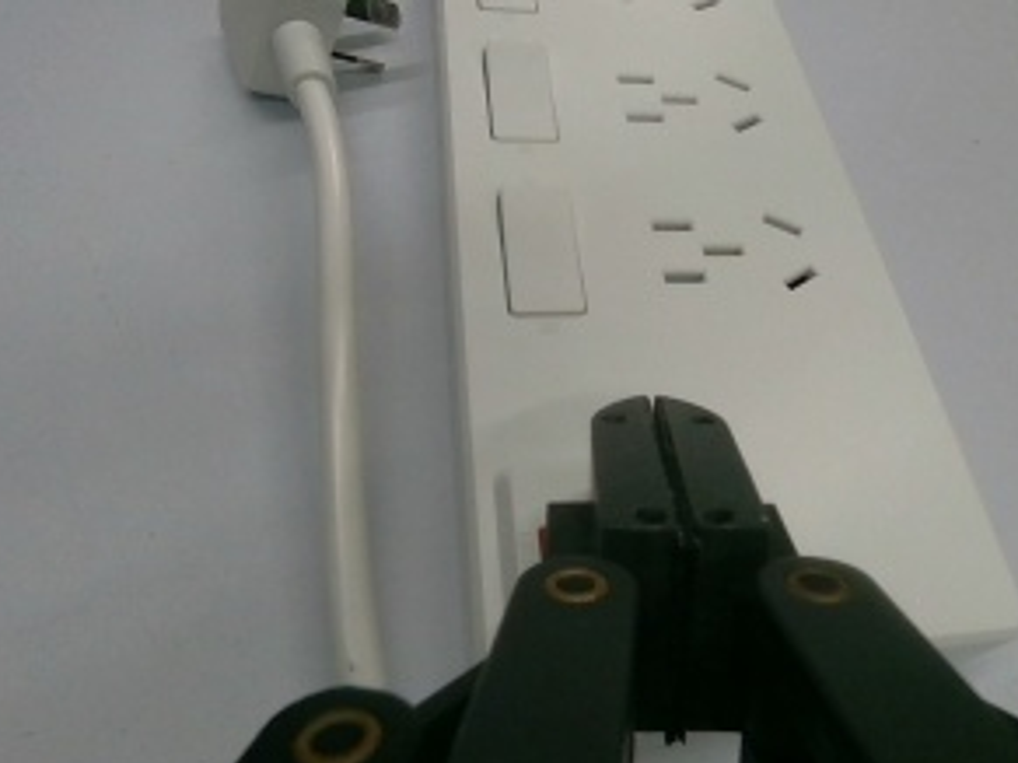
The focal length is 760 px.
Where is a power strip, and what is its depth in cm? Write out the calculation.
Pixel: (669, 264)
Endpoints: (460, 338), (900, 312)
Span in pixels = sqrt((900 - 460)^2 + (338 - 312)^2) = 441 px
Actual span ≈ 8.3 cm
Distance from the camera = focal length * actual span / span in pixels = 760 * 8.3 / 441 = 14.3 cm
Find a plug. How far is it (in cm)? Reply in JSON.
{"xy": [260, 82], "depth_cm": 17.8}
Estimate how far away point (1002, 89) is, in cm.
23.1
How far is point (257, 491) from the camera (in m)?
0.14
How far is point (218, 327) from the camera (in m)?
0.15
